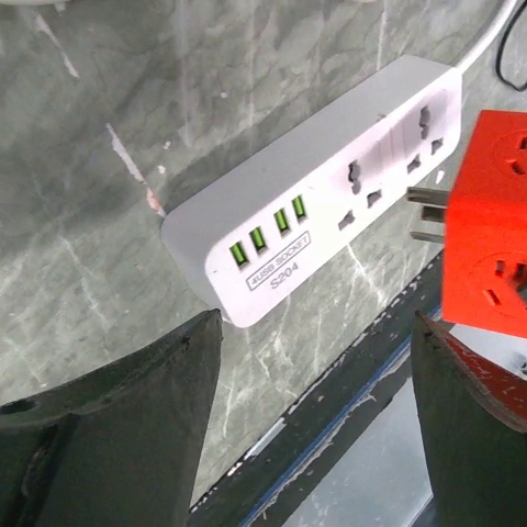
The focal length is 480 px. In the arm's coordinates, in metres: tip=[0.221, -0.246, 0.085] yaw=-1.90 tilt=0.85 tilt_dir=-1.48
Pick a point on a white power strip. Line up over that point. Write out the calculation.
White power strip: at (269, 222)
Going straight down, the gripper lands at: (229, 266)
Offset right in the image ≈ 0.020 m
Offset up in the image ≈ 0.011 m
Image right, in the arm's axes = (cos(yaw), sin(yaw)) = (cos(-1.90), sin(-1.90)) = (-0.323, -0.946)
Image up, in the arm's axes = (-sin(yaw), cos(yaw)) = (0.946, -0.323)
Move = offset right × image right + offset up × image up = 0.020 × (-0.323, -0.946) + 0.011 × (0.946, -0.323) = (0.004, -0.022) m
Target = tip + move = (0.221, -0.246) + (0.004, -0.022) = (0.225, -0.268) m
Length of the move = √(0.004² + (-0.022)²) = 0.022 m
Already lined up (within 0.02 m)? 0.022 ≥ 0.02, so no
